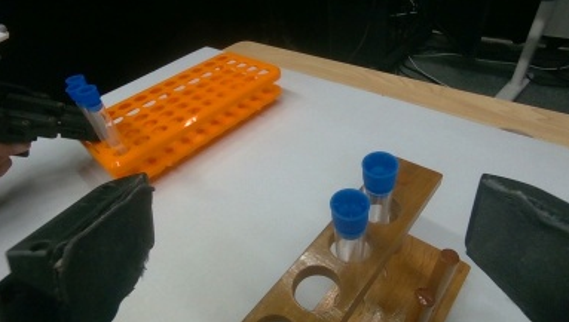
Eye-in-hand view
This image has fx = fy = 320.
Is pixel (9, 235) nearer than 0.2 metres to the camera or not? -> no
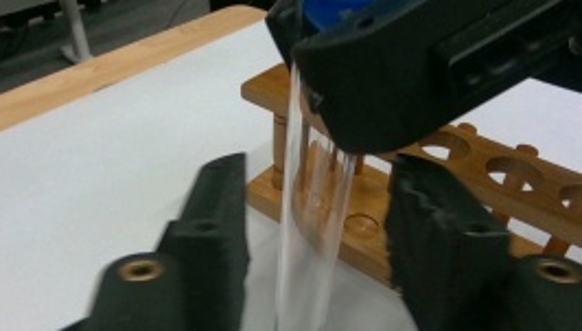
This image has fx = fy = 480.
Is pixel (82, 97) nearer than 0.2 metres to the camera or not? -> no
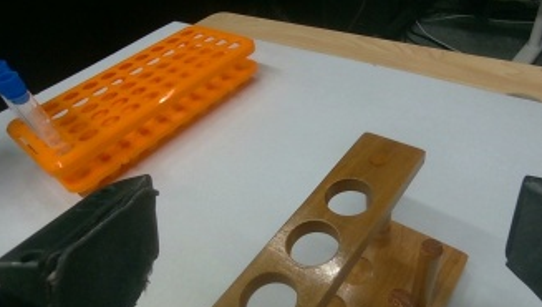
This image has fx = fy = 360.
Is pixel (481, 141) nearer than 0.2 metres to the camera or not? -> no
